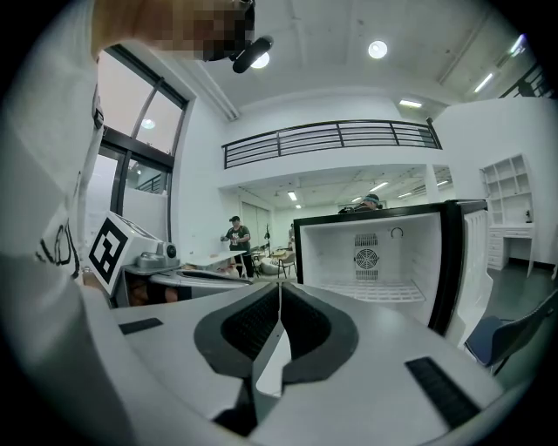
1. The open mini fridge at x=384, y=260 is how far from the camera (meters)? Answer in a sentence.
The open mini fridge at x=384, y=260 appears at a camera distance of 0.423 meters.
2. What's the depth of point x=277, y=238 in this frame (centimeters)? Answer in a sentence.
Measured from the camera, point x=277, y=238 is 543.0 centimeters away.
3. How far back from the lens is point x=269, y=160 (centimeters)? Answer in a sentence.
The camera is separated from point x=269, y=160 by 301.7 centimeters.
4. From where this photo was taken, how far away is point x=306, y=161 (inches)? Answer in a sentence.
From the lens, point x=306, y=161 is about 109.8 inches away.
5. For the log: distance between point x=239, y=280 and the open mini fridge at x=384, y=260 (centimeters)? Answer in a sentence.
The distance of point x=239, y=280 from the open mini fridge at x=384, y=260 is about 54.7 centimeters.
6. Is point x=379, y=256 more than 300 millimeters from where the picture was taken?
yes
